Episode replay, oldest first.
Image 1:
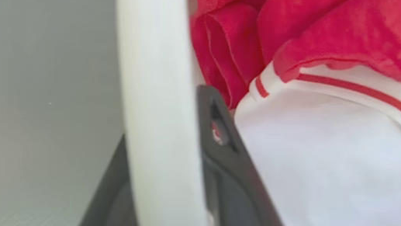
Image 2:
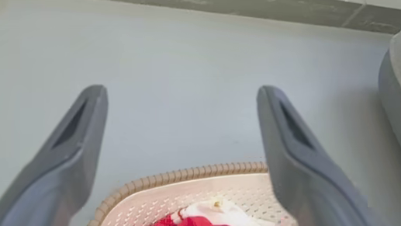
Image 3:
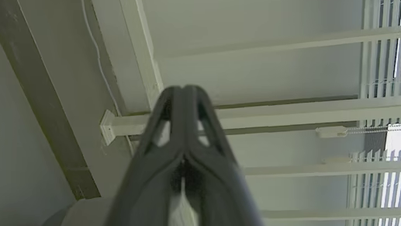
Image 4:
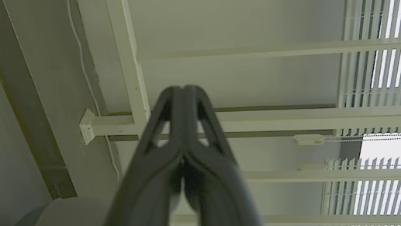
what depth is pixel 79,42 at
0.982 m.

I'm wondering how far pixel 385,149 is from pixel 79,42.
0.882 m.

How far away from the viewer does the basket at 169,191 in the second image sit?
0.366 m.

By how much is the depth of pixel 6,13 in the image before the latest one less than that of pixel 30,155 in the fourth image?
0.199 m.

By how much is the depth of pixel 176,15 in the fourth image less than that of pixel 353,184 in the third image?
0.222 m.

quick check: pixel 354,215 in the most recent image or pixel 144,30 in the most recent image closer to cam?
Pixel 144,30 in the most recent image.

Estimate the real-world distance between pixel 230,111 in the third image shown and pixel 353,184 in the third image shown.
0.455 m.

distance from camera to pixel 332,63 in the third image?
0.961 m.

